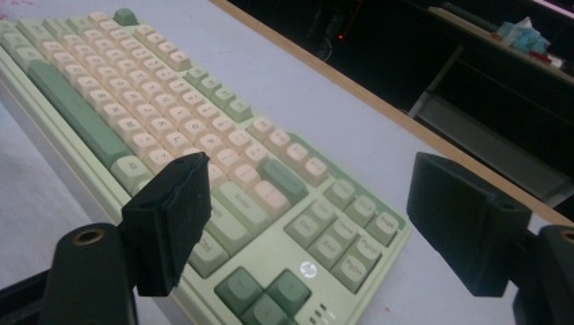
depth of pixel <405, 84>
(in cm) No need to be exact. It's about 156 centimetres away.
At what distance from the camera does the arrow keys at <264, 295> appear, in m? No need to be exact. The arrow keys at <264, 295> sits about 0.15 metres away.
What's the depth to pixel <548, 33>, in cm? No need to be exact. It's 122 centimetres away.
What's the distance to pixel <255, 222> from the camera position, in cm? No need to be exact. Around 18 centimetres.
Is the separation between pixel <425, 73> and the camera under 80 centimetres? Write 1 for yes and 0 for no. 0
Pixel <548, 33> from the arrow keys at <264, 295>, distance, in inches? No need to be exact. Around 65 inches, point to point.
